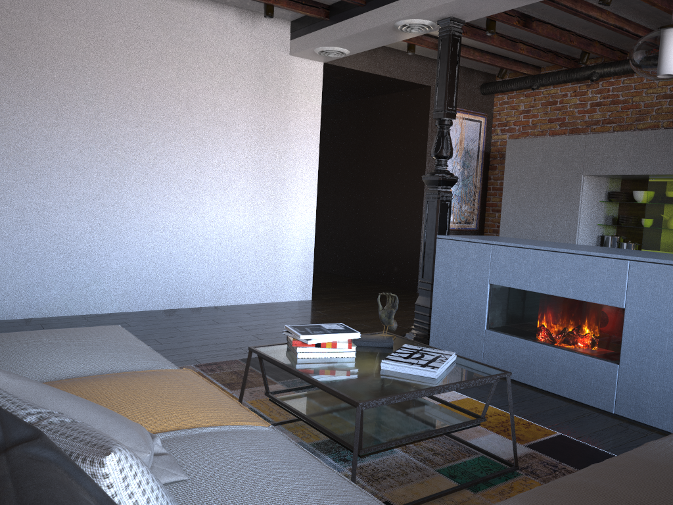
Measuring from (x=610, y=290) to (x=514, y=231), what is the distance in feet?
10.9

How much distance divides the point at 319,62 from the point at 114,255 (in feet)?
8.98

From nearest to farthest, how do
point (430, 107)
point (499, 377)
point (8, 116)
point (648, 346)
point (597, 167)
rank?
point (499, 377) < point (648, 346) < point (8, 116) < point (597, 167) < point (430, 107)

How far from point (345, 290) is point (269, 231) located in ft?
4.87

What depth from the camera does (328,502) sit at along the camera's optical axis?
4.09 feet

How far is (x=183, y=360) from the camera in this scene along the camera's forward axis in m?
3.65

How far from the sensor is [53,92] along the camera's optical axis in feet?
14.7

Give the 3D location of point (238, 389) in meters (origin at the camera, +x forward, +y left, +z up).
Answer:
(3.12, 0.53, -0.71)

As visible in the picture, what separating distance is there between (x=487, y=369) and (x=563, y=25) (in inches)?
164

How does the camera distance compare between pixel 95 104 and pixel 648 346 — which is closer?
pixel 648 346

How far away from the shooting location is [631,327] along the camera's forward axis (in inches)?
117

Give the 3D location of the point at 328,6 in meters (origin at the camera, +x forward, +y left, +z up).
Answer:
(5.06, 0.07, 2.17)

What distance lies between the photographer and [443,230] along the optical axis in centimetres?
436

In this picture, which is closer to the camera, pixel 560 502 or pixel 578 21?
pixel 560 502

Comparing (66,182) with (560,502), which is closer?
(560,502)

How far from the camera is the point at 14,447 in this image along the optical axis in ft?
2.21

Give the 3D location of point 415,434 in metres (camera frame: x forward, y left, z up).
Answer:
(2.16, -0.29, -0.66)

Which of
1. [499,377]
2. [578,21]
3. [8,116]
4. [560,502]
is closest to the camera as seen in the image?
[560,502]

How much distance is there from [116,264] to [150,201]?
0.60 metres

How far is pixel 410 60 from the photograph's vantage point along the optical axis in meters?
6.51

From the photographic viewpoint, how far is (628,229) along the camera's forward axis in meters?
6.00

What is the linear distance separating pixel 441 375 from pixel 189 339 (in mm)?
2446

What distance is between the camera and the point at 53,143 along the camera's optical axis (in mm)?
4522
